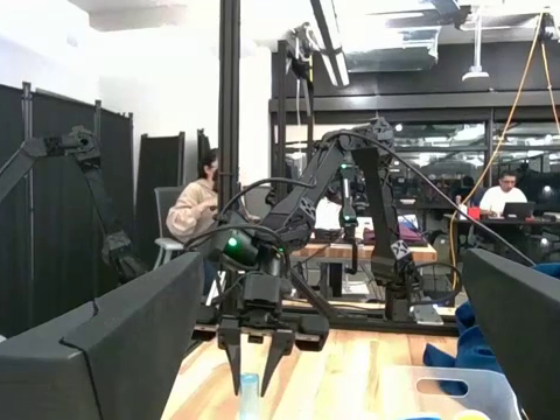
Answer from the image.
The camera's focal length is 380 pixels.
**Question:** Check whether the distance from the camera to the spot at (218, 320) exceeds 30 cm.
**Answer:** Yes.

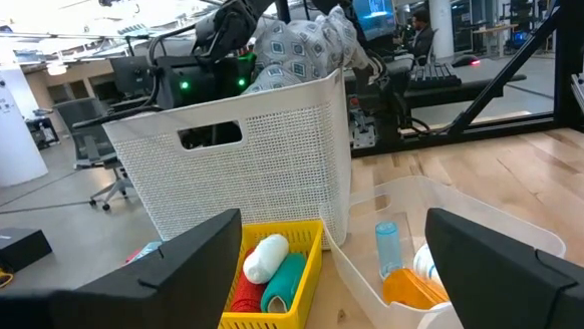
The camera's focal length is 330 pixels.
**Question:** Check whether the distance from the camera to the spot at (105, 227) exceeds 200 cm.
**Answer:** Yes.

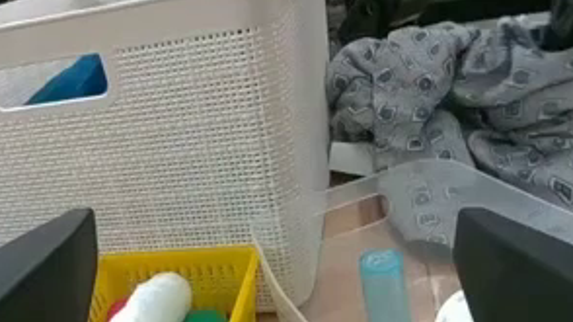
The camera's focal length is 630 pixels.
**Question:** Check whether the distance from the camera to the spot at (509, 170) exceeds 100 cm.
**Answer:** No.

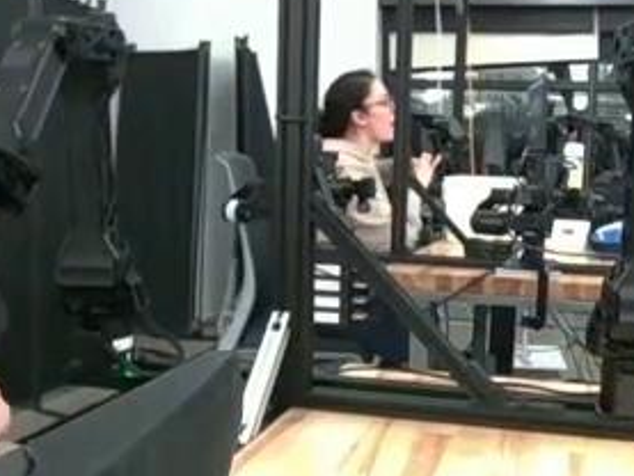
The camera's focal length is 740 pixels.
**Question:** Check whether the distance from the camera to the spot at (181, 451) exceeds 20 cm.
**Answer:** No.

